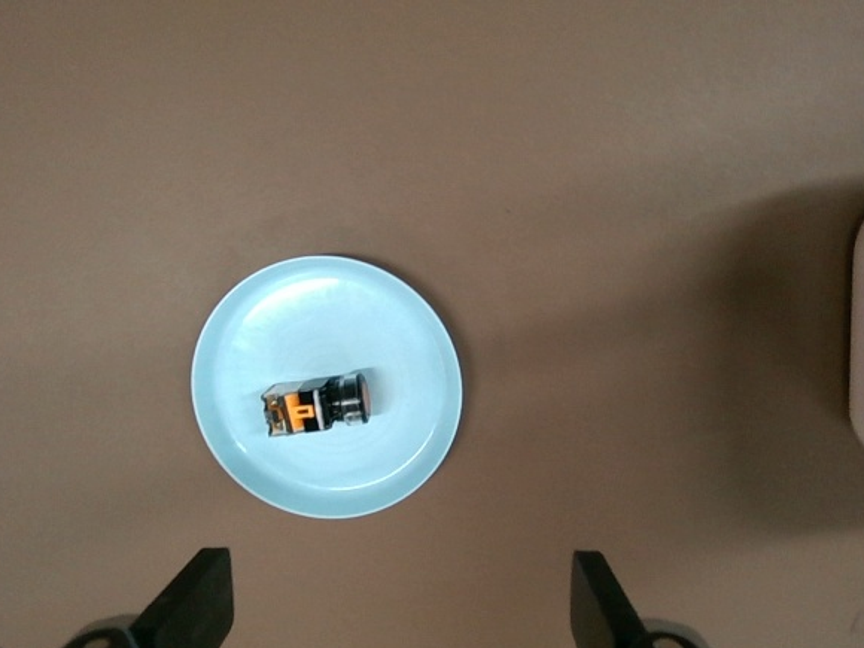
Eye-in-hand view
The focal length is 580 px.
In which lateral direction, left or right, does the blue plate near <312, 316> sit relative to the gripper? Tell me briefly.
With the gripper as reference, the blue plate near <312, 316> sits to the left.
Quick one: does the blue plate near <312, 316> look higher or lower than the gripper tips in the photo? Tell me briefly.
In the photo, the blue plate near <312, 316> appears higher than the gripper tips.
